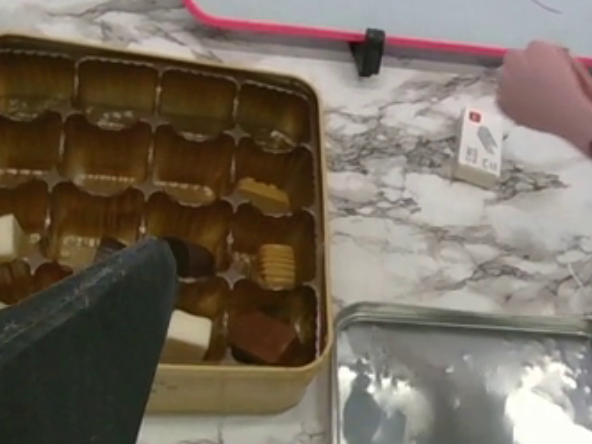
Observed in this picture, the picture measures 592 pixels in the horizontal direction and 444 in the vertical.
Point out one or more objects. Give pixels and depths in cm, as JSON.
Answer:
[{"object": "small white card", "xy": [482, 145], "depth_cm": 51.6}]

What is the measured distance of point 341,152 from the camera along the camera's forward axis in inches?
19.93

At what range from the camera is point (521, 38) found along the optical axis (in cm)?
55.4

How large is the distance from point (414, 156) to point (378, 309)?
0.123 metres

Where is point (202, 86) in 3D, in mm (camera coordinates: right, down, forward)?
(-51, -78, 451)

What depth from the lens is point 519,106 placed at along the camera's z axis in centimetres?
35.6

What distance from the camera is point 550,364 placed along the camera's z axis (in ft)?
1.489

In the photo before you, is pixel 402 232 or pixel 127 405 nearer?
pixel 127 405

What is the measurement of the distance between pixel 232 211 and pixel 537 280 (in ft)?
0.680

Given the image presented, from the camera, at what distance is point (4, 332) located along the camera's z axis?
10.5cm

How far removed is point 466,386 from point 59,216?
23.3 centimetres

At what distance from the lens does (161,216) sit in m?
0.415

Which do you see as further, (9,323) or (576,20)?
(576,20)

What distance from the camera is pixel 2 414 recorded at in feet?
0.324

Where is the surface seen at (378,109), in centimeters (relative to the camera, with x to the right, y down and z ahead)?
(5.9, -7.8, 53.4)

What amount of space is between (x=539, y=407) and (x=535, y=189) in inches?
6.32

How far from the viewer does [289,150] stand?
441 mm

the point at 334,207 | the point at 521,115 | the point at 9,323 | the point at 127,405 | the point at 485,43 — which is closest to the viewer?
the point at 9,323
